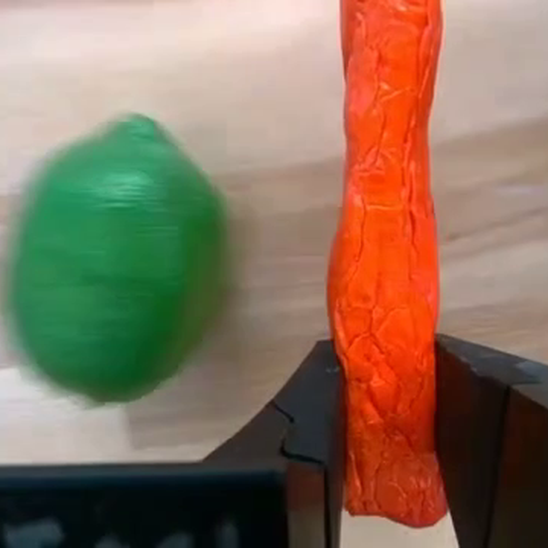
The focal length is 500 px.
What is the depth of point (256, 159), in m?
0.152
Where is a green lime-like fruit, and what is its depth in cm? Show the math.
Location: (116, 274)
Opposite edges: (21, 348), (206, 179)
Size in the image = √((206 - 21)² + (348 - 179)²) = 251 px
Real size ≈ 5.6 cm
Distance from the camera = focal length · real size / size in the image = 500 · 5.6 / 251 = 11.2 cm
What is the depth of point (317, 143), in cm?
15.2
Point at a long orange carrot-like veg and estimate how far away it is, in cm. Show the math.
Location: (382, 276)
Opposite edges: (330, 264), (437, 262)
Size in the image = √((437 - 330)² + (264 - 262)²) = 107 px
Real size ≈ 2.0 cm
Distance from the camera = focal length · real size / size in the image = 500 · 2.0 / 107 = 9.3 cm
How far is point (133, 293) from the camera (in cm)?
10.5
